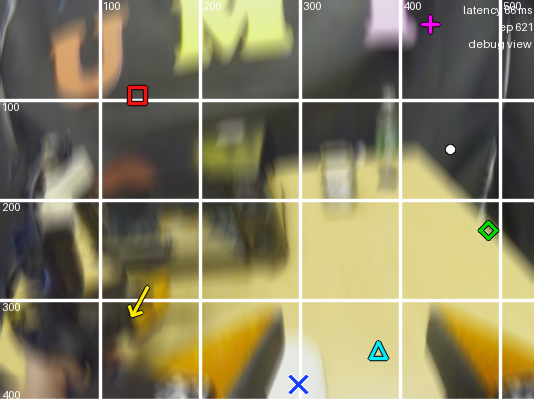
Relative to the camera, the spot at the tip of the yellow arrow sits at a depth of 25.9 centimeters.
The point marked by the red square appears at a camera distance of 85.9 centimeters.
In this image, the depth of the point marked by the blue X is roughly 30.2 centimeters.
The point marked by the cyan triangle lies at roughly 32.0 centimeters from the camera.
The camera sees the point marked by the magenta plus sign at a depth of 70.7 centimeters.
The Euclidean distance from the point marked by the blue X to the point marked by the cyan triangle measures 11.6 centimeters.
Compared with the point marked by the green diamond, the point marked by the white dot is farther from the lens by 49.2 centimeters.
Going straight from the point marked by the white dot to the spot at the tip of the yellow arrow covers 111.7 centimeters.
